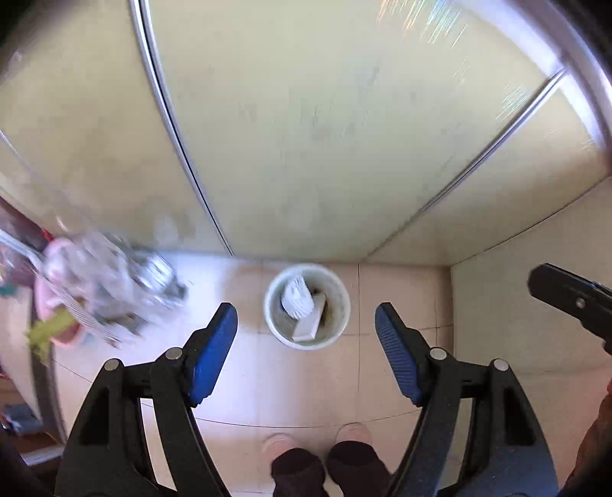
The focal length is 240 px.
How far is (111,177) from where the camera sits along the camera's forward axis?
0.248 m

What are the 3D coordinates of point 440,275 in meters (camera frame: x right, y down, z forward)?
(0.473, 0.100, 0.734)

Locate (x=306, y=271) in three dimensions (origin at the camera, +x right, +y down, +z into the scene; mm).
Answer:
(0, 52, 513)

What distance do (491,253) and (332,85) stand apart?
0.604 meters

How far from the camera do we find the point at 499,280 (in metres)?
0.459

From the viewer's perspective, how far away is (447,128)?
18.6 cm

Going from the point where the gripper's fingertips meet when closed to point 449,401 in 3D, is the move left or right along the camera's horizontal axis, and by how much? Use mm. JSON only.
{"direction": "right", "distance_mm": 40}

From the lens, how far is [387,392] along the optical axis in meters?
0.601

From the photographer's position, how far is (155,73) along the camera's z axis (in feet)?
0.406

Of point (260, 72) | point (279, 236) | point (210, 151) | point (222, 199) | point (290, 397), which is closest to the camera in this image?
point (260, 72)

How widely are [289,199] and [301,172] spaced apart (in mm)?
67

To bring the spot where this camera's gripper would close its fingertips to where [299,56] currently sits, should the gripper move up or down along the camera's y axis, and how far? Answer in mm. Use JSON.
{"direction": "up", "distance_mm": 176}

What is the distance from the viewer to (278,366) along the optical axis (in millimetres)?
591

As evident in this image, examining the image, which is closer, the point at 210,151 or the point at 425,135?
the point at 425,135

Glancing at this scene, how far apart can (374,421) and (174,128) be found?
2.755ft

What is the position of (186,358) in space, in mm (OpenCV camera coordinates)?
(-43, 40, 70)

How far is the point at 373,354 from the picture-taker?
63.6cm

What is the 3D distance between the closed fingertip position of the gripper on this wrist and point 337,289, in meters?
0.415

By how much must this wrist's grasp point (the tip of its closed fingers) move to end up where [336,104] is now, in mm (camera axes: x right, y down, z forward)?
(26, -160, 47)

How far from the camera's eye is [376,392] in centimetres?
59.8

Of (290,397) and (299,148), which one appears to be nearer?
(299,148)

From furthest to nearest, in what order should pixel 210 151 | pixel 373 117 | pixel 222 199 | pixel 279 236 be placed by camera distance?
pixel 279 236
pixel 222 199
pixel 210 151
pixel 373 117

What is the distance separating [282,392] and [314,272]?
0.365 meters

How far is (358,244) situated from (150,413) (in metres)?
0.805

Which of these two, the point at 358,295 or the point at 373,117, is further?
the point at 358,295

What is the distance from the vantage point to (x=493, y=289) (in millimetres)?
479

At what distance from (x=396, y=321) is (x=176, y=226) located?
1.515 ft
